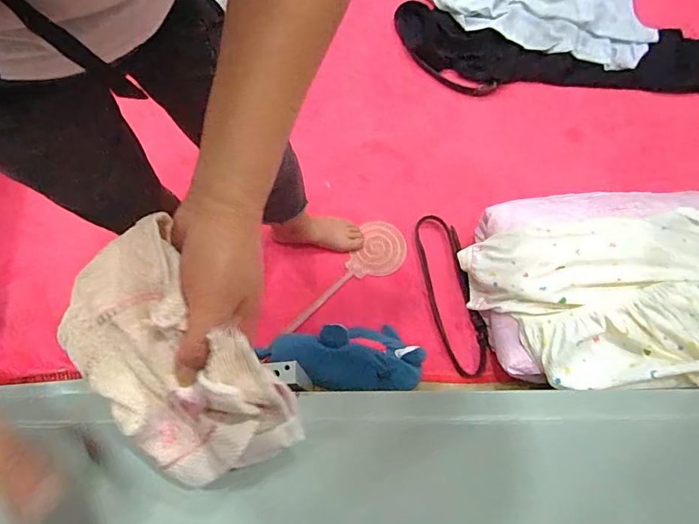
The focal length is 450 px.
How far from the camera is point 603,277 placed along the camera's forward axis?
923mm

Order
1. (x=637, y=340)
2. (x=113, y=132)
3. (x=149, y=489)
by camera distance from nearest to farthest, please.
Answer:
(x=149, y=489), (x=113, y=132), (x=637, y=340)

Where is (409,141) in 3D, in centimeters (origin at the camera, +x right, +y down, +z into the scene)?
(17.0, -34.8, 134.6)

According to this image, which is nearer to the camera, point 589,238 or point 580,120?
point 589,238

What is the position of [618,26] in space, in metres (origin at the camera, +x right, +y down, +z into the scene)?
(0.768, -0.678, 1.387)

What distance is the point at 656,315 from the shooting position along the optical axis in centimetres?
89.7

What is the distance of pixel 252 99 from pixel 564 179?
125.5 centimetres

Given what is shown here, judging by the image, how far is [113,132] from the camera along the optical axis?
23.08 inches

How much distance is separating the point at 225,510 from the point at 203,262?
8.05 inches

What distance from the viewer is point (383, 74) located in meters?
1.37

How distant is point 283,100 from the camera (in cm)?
28.0

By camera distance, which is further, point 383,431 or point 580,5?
point 580,5

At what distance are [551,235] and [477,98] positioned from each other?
0.57 meters

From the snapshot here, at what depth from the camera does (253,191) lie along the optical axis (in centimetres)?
28.2

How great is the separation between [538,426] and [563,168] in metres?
1.13

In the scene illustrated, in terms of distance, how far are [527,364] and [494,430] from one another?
0.64m

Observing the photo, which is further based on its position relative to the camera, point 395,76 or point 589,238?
point 395,76

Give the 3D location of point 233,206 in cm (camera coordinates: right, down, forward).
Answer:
(-7.2, -3.4, 27.6)

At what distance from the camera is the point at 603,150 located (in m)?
1.37

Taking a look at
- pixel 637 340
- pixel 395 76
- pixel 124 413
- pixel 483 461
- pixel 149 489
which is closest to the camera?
pixel 124 413

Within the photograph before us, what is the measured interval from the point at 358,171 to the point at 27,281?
0.93m

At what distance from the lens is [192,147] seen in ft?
4.07

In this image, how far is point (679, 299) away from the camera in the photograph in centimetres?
88.6
